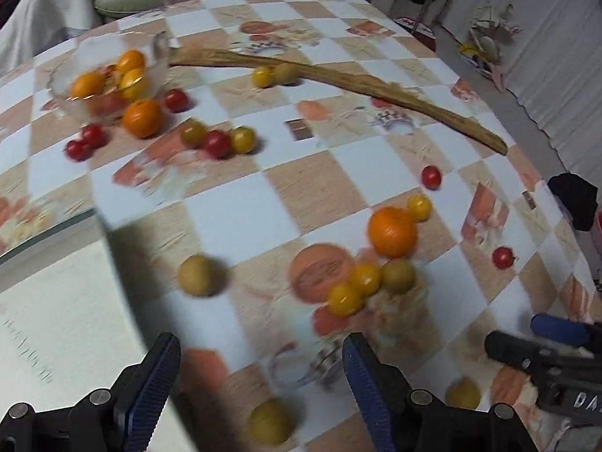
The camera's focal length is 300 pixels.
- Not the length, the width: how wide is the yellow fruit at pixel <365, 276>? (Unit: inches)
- 0.9 inches
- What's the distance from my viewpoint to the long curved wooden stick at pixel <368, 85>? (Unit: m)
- 0.282 meters
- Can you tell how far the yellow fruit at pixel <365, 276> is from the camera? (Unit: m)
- 0.192 meters
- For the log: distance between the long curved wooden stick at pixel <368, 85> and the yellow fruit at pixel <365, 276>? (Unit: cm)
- 23.0 centimeters
